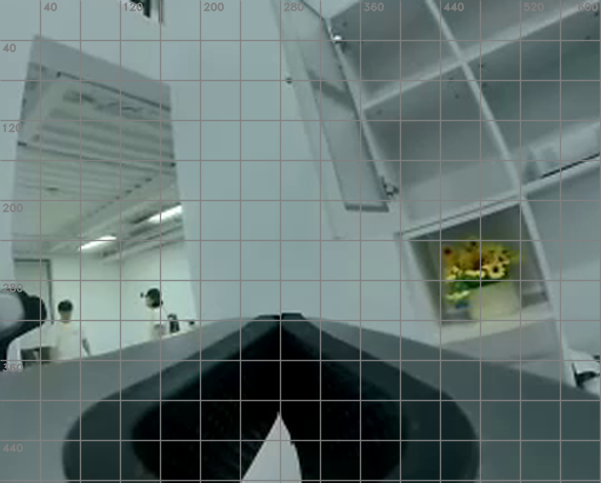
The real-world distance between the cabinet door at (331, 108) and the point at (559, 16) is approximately 56.2 cm.
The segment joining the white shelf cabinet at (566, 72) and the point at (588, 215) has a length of 38.5 cm.
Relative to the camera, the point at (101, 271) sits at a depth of 568.1 cm.
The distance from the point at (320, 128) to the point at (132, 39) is 148.7 cm.
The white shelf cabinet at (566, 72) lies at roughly 71.0 cm from the camera.
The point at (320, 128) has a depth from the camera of 57.5 cm.
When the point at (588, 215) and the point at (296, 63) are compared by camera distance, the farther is the point at (588, 215).
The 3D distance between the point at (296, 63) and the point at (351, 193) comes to 26.9 cm.
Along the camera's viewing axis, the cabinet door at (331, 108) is 64.8 cm out.
